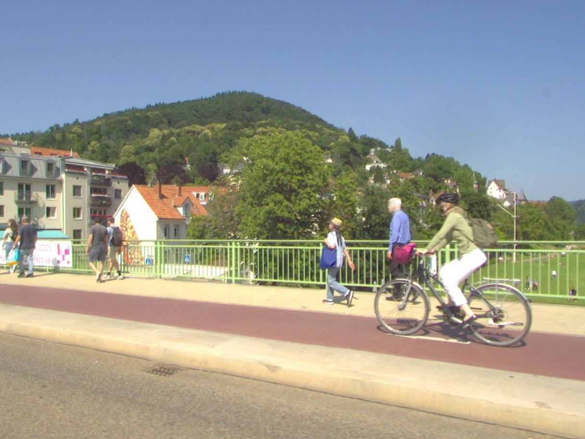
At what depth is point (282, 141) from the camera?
36.6m

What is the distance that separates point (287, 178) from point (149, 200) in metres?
27.5

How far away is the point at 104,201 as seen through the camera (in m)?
62.3

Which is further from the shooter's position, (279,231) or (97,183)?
(97,183)

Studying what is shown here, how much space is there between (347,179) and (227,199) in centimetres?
992

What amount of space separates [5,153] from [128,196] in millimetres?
17293

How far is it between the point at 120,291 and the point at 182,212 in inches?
1963

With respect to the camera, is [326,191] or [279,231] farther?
[326,191]

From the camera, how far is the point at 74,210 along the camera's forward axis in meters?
62.7

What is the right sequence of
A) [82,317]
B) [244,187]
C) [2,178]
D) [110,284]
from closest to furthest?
[82,317], [110,284], [244,187], [2,178]

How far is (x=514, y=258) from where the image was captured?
859 centimetres

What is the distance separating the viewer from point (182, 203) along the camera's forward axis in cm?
5872

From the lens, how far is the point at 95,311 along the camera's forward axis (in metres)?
7.74

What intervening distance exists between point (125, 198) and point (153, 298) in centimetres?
4991

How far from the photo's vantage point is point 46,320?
7012mm

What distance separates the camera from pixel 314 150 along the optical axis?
36.0 meters

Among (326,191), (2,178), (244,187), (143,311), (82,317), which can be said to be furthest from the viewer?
(2,178)

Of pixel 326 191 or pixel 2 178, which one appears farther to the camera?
pixel 2 178

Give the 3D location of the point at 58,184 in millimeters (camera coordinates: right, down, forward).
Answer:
(-29830, -4374, 57479)

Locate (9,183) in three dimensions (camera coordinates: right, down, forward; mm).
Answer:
(-33386, -4092, 52735)

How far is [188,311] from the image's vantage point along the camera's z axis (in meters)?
7.69

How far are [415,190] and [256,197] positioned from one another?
36.4m

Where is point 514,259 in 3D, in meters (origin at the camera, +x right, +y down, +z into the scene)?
(3.85, 0.68, 8.62)
